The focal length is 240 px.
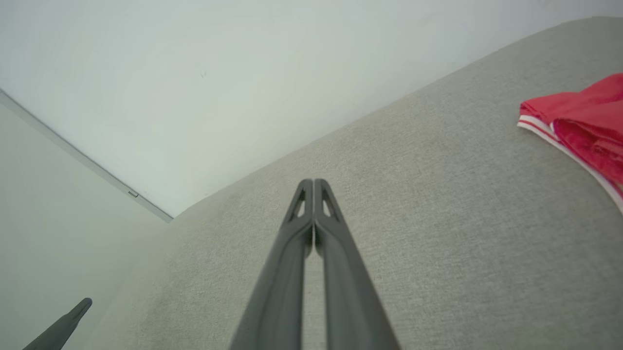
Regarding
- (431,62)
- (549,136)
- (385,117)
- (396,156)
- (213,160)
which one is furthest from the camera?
(213,160)

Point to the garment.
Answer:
(584, 116)

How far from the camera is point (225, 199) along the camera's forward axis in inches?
22.36

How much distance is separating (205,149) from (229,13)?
43.5cm

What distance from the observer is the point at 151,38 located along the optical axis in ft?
2.030

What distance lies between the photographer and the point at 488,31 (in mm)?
514

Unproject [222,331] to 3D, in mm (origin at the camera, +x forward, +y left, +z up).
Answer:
(276, 104, -190)

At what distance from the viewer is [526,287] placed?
0.513ft

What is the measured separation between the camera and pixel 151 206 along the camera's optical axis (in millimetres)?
1083

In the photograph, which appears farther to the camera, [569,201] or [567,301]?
[569,201]

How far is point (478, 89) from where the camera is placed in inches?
13.00

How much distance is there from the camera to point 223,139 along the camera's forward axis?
0.785 metres

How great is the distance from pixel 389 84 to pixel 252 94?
374mm

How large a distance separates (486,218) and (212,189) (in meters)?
0.922

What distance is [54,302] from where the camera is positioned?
77.3 cm

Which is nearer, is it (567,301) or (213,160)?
(567,301)

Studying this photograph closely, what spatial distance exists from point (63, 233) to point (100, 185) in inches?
8.57

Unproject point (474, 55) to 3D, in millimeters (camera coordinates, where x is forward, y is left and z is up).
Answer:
(547, -386, 276)
